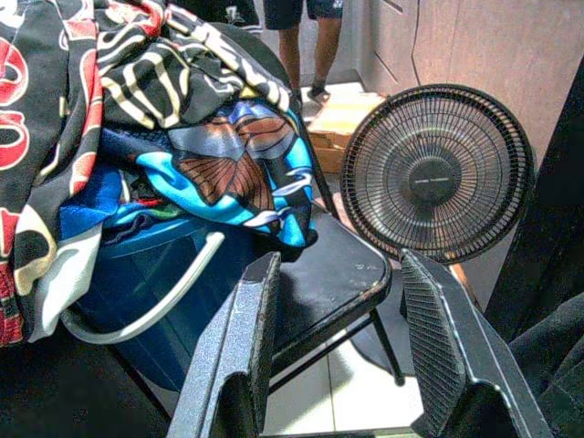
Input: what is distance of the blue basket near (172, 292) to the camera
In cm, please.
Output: 31.3 cm
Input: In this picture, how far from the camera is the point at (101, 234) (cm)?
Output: 27.2 cm
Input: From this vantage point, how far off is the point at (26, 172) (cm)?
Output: 24.6 cm
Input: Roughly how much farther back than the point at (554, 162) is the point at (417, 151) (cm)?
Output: 16.3 cm
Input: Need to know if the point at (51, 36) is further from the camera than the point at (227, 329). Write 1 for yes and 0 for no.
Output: 1
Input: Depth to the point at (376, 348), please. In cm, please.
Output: 88.7 cm
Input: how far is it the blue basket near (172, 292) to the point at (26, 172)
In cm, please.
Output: 13.6 cm
